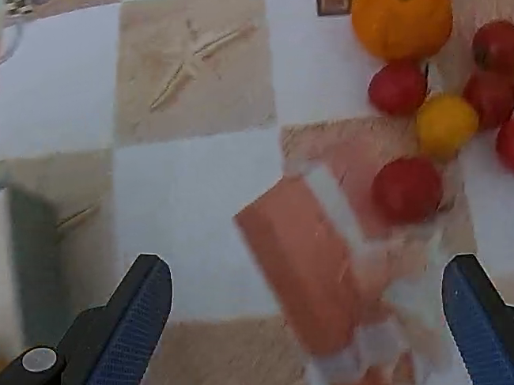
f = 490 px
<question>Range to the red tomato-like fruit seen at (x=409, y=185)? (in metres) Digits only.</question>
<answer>0.152</answer>
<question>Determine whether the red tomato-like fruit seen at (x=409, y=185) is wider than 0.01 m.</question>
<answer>yes</answer>
